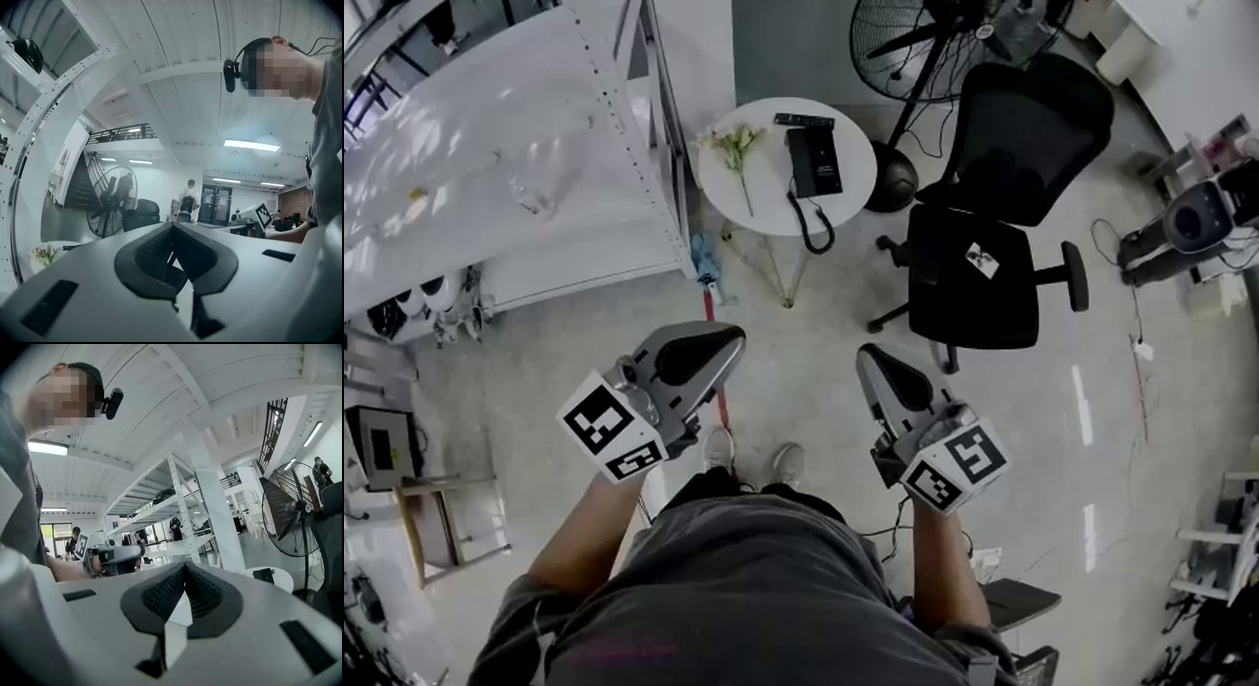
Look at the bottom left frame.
Input: the phone at <264, 575> vs pixel <233, 464>, which is further away
Return JSON.
Output: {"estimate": "pixel <233, 464>"}
Input: Out of pixel <140, 555> and pixel <136, 503>, which is closer in? Return JSON.
Output: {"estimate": "pixel <140, 555>"}
Input: What's farther from the viewpoint: pixel <198, 430> or pixel <99, 464>? Return JSON.
Output: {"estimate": "pixel <99, 464>"}
